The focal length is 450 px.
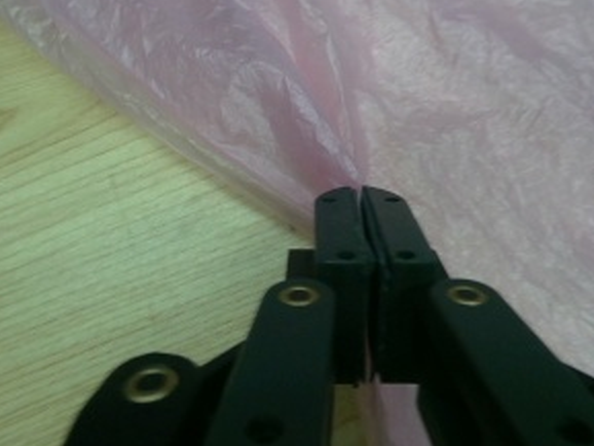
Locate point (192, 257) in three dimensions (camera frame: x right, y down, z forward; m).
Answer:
(-0.026, 0.009, 0.115)

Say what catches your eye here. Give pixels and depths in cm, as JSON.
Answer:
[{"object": "pink plastic sheet", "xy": [521, 130], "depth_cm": 12.3}]

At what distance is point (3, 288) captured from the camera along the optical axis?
0.115 m

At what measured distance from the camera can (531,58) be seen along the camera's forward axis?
0.131 m

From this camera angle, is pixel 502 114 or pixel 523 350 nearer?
pixel 523 350

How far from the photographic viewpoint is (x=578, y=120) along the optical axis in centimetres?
12.3

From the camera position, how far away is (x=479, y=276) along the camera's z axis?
10.9 cm

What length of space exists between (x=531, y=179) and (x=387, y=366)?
7.1 cm

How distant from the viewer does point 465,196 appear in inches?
4.60

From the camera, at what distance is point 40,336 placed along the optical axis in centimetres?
11.0

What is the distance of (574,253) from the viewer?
0.360 ft

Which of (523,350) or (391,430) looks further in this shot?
(391,430)

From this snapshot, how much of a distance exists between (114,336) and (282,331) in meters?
0.062

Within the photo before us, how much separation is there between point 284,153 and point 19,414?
8.5 cm

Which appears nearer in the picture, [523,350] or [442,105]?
[523,350]

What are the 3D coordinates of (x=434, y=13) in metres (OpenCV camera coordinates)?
(0.043, -0.066, 0.137)

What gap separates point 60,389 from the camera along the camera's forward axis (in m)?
0.105

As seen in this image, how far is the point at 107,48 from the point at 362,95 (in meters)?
0.071
